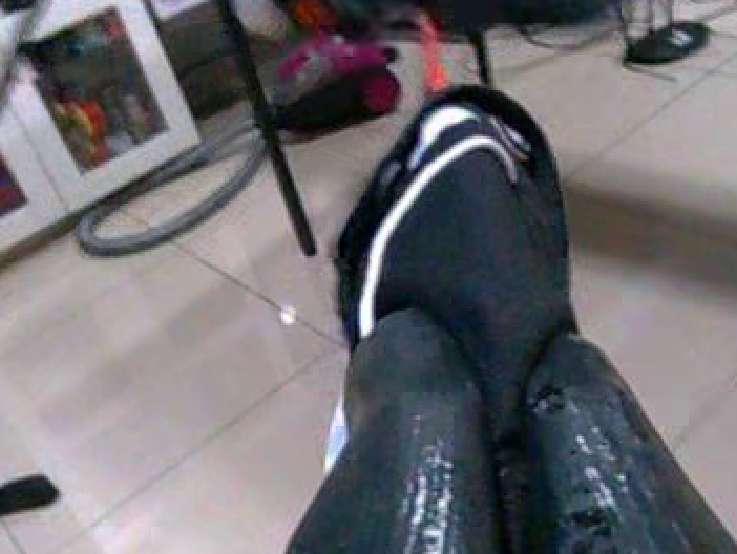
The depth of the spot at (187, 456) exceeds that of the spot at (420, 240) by 112.4 cm.
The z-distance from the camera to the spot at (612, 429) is 6.9 cm.
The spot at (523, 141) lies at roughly 11.8 cm from the camera.
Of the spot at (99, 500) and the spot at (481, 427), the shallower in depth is the spot at (481, 427).
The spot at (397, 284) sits 9.8 cm from the camera.
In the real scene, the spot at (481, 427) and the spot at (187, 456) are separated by 120.7 cm, point to point.
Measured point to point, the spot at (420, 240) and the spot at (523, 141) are 2.7 cm apart.
